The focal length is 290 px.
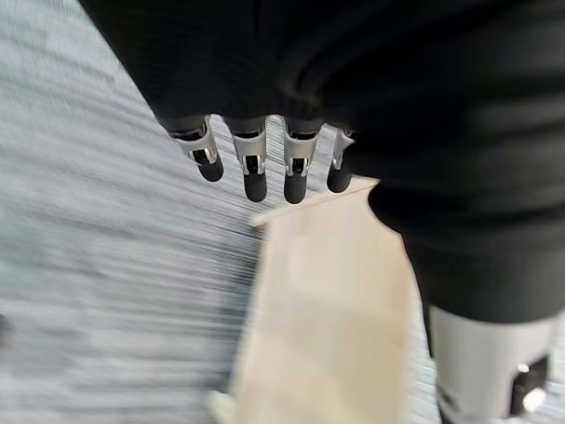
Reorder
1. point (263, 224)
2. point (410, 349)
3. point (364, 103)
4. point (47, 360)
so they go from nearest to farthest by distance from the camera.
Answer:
1. point (364, 103)
2. point (410, 349)
3. point (47, 360)
4. point (263, 224)

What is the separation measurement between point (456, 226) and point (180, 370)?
59.3 centimetres

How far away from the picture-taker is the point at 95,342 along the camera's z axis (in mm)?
460

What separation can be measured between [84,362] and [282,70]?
1.849 ft

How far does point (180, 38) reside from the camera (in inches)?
2.58

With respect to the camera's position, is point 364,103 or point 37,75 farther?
point 37,75

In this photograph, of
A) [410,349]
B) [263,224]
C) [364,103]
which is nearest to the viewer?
[364,103]

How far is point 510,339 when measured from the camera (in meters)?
0.071

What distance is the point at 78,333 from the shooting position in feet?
1.473

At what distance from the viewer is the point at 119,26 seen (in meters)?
0.065

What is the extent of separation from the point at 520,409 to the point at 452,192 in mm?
67

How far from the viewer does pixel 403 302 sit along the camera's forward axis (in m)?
0.295

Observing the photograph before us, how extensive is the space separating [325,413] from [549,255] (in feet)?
1.167

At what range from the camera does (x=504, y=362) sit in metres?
0.074

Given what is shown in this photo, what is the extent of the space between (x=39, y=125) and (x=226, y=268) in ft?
1.235

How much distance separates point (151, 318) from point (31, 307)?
0.553 ft

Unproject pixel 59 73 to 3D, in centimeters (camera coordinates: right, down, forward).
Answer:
(-34.0, -21.0, 45.4)

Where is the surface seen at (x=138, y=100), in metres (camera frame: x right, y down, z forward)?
(-0.248, -0.191, 0.512)

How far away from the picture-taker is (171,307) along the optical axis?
52.4 centimetres

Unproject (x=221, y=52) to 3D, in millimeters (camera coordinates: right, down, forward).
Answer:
(-14, -36, 68)

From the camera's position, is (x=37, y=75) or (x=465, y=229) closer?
(x=465, y=229)

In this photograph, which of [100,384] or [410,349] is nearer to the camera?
[410,349]

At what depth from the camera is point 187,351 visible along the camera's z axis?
536 millimetres
